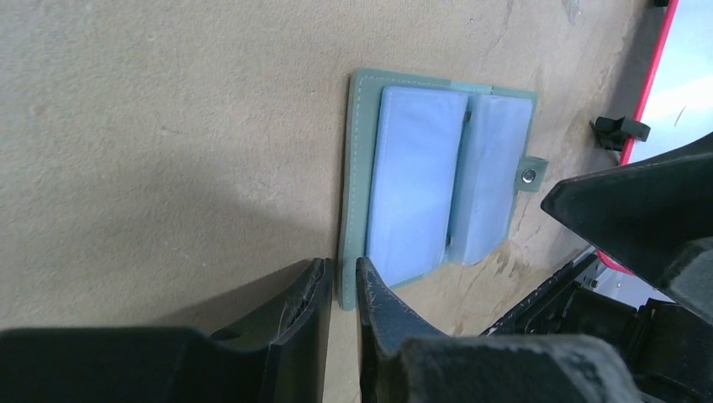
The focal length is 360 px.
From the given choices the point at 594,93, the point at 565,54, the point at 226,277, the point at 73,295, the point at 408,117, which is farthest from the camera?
the point at 594,93

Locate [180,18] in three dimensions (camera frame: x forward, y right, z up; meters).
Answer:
(0.096, -0.049, 0.050)

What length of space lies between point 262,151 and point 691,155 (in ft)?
0.509

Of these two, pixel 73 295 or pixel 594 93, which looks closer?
pixel 73 295

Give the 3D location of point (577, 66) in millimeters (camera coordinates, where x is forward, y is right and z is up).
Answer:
(277, 167, 107)

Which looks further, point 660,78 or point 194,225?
point 660,78

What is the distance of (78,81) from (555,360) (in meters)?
0.110

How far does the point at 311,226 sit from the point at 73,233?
7.6cm

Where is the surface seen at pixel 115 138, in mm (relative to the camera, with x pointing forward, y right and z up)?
(94, -65, 17)

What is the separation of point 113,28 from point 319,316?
90 millimetres

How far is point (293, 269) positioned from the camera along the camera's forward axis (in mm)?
145

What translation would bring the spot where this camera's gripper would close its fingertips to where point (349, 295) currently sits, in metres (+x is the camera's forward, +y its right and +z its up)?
(0.017, 0.002, -0.017)

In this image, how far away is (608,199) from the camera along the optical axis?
13.2 centimetres

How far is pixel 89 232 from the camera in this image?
95mm

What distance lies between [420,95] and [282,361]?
126 mm

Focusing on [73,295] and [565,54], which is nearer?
[73,295]

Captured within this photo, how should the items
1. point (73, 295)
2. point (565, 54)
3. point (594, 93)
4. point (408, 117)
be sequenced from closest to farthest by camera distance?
point (73, 295) < point (408, 117) < point (565, 54) < point (594, 93)

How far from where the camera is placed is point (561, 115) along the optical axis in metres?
0.282

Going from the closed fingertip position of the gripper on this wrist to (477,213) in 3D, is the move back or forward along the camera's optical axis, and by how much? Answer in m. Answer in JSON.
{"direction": "forward", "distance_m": 0.055}

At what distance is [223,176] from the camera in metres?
0.116

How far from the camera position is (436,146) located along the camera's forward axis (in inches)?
6.71

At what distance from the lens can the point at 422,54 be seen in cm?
16.1

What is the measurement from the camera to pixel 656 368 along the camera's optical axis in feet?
0.982

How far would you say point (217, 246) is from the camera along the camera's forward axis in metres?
0.121

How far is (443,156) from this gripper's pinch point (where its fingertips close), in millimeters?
73

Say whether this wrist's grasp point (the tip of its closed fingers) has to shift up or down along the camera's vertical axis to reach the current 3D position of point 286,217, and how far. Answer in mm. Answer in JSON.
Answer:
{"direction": "up", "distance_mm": 20}

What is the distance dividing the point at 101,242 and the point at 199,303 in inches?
1.47
